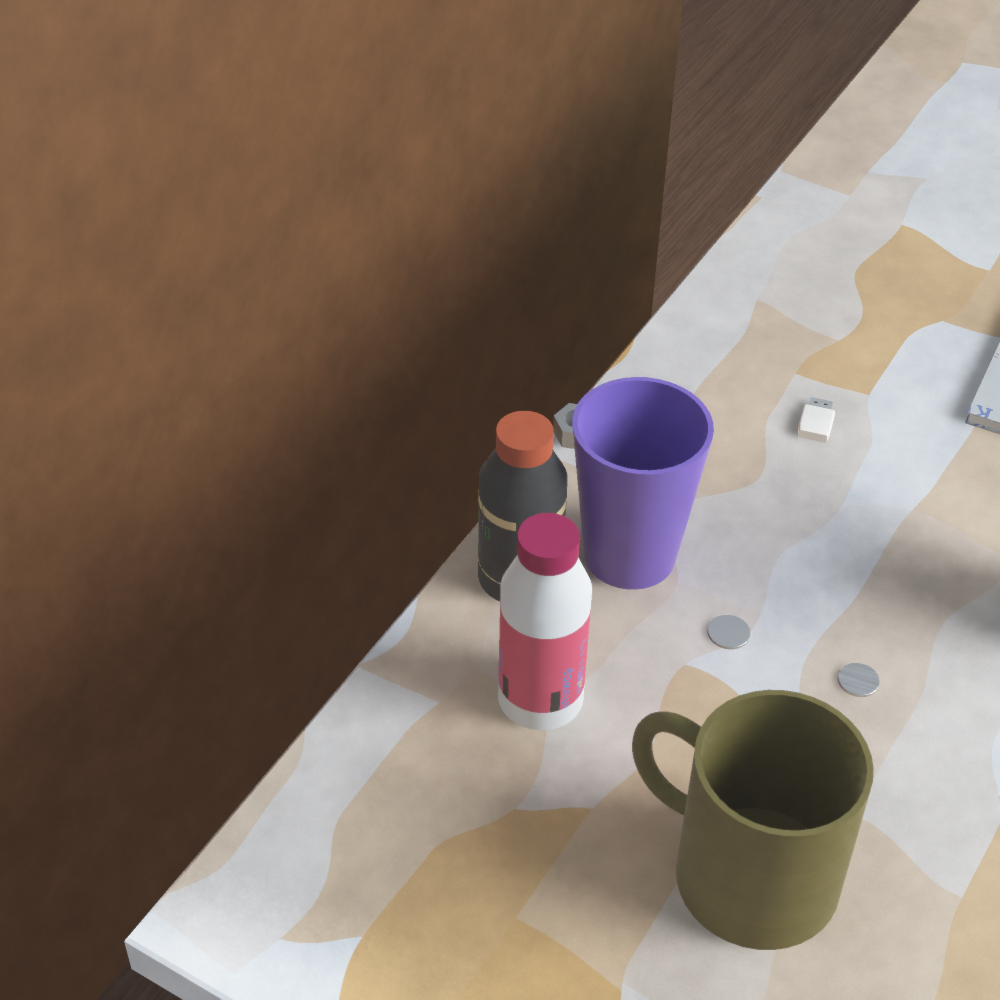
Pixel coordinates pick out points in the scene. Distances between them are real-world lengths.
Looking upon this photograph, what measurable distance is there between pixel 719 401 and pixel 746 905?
385mm

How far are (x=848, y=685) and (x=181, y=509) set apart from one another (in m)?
0.582

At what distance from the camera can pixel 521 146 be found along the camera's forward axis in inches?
63.60

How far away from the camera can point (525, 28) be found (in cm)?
152.9

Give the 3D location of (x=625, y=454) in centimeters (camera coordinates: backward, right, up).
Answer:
(-100.0, 7.1, 2.6)

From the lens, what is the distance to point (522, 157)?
5.337 feet

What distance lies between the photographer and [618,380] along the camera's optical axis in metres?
0.968

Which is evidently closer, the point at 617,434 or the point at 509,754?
the point at 509,754

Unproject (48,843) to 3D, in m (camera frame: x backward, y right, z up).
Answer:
(-1.354, -0.346, -0.263)

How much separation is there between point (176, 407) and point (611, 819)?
52.9 centimetres

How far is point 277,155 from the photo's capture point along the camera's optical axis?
1.261 meters

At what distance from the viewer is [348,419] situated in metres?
1.522

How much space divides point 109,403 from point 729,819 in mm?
591

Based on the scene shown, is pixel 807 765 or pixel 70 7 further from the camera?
pixel 70 7

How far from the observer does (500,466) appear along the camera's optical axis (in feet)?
3.056

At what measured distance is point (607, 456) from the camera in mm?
996

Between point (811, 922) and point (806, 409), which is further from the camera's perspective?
point (806, 409)

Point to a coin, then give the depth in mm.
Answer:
(729,632), 976 mm
